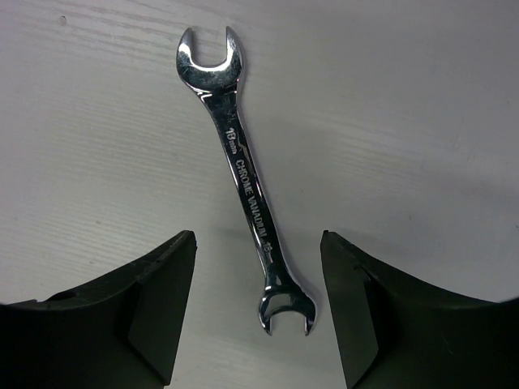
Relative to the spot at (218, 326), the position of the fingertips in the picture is higher.
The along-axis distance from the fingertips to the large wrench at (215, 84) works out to 5.8 cm.
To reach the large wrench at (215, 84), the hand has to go left.
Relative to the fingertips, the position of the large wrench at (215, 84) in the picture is higher.
